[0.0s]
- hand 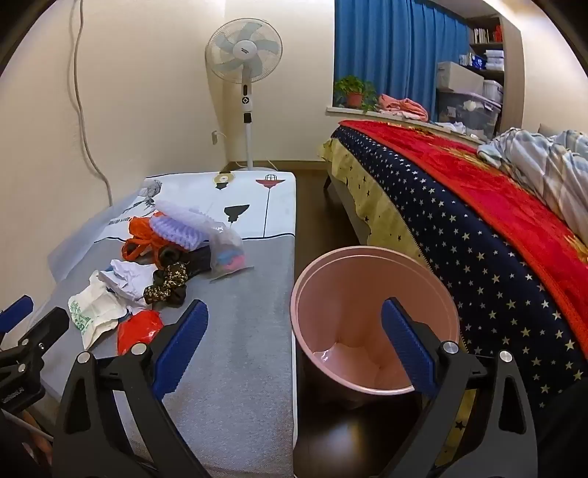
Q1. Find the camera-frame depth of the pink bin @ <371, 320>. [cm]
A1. 43.1

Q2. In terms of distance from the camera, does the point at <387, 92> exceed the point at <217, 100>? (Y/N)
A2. Y

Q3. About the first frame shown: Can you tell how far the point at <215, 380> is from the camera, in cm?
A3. 18.8

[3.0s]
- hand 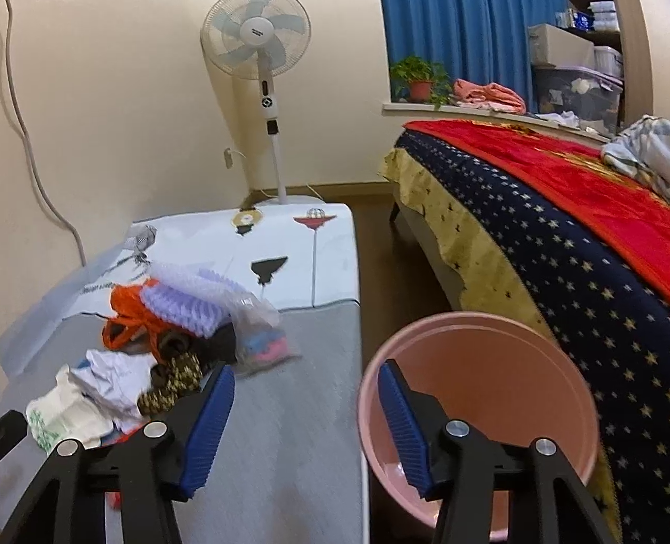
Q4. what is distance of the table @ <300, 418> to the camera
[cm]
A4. 24.1

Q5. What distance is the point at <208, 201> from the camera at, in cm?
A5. 108.7

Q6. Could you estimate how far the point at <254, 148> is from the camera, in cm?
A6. 152.2

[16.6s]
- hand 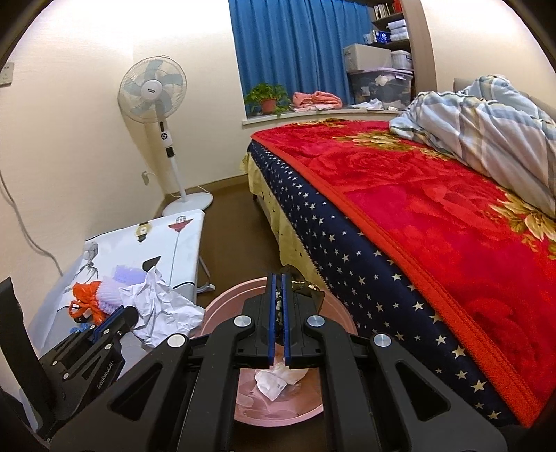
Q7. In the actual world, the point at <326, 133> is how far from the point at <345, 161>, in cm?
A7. 41.6

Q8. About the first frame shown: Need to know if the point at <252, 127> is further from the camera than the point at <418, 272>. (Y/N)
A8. Y

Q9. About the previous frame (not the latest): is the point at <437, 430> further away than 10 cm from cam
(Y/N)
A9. N

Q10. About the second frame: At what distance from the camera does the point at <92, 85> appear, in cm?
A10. 41.8

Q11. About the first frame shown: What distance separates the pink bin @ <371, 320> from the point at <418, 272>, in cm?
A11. 15.2

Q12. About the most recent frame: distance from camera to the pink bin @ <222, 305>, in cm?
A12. 34.3

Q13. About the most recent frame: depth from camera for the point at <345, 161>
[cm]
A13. 41.4

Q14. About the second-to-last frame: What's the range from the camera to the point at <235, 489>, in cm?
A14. 18.5

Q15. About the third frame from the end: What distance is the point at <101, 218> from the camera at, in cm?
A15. 40.9

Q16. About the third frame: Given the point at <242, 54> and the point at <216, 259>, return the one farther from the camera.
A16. point at <242, 54>

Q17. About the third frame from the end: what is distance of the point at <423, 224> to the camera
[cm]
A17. 35.5

